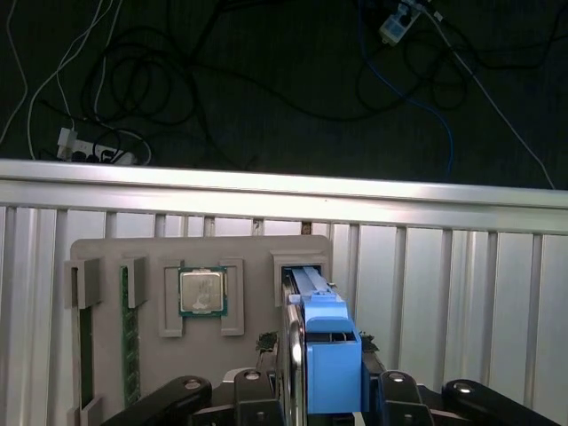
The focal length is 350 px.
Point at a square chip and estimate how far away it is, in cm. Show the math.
Position in the image: (201, 284)
Opposite edges: (202, 268), (202, 315)
Size in pixels = 315 - 268 = 47 px
Physical size: about 3.6 cm
Distance = focal length * physical size / size in pixels = 350 * 3.6 / 47 = 26.8 cm
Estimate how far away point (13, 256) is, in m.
0.28
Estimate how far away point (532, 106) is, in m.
1.13
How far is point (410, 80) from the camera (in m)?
1.11
